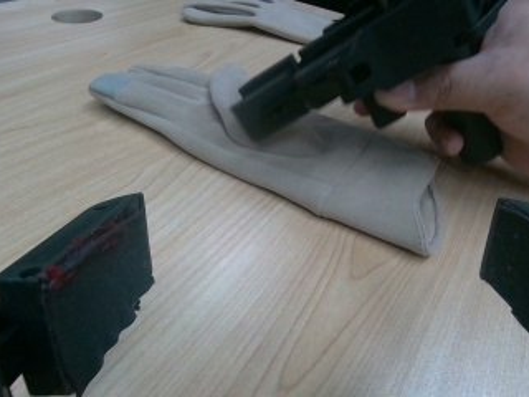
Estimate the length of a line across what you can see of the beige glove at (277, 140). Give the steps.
Physical size ≈ 22.7 cm
Edge pixels: (128, 71), (440, 216)
Apparent size = √((440 − 128)² + (216 − 71)²) = 344 px
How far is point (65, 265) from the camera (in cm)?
6.1
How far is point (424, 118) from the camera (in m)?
0.281
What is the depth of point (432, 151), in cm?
24.7
